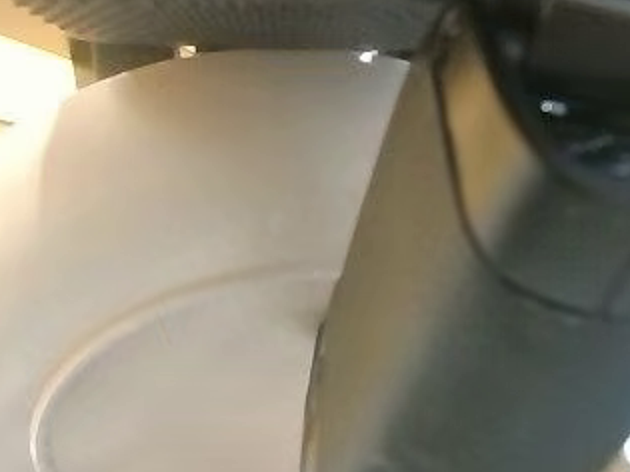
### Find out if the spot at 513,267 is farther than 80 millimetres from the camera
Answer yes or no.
no

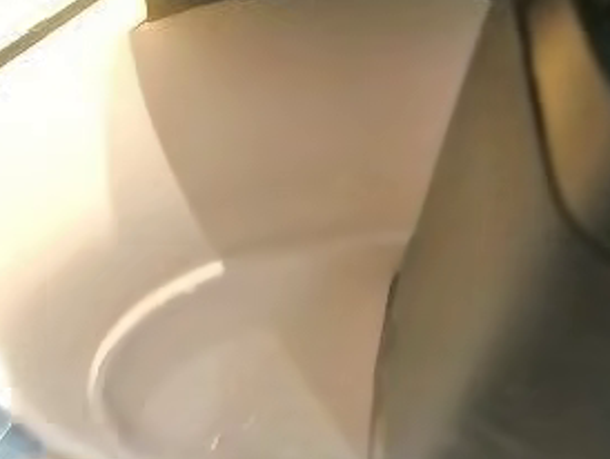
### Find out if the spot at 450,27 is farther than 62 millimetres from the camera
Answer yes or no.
yes

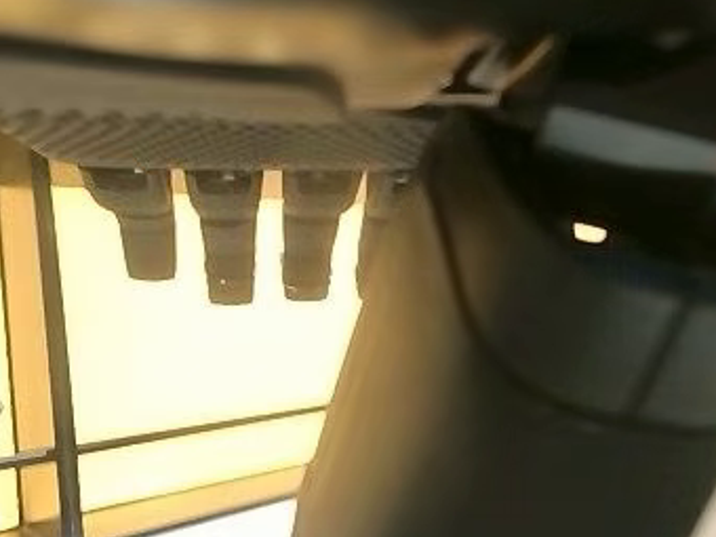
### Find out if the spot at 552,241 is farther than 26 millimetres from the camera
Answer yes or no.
yes

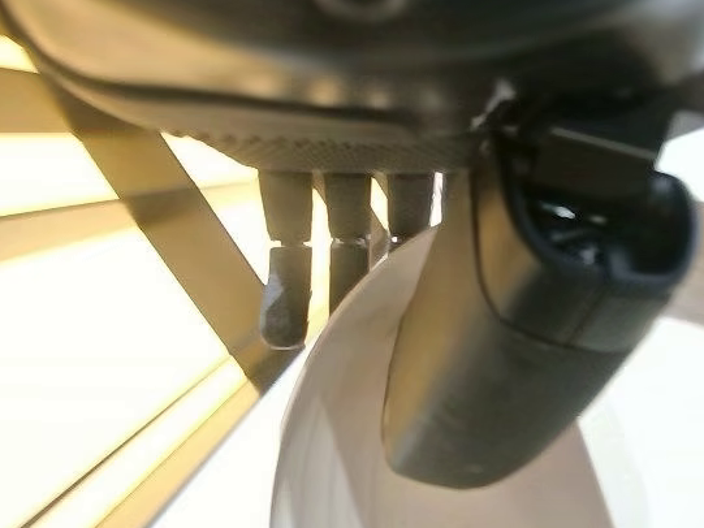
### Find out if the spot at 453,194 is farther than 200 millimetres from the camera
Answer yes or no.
no

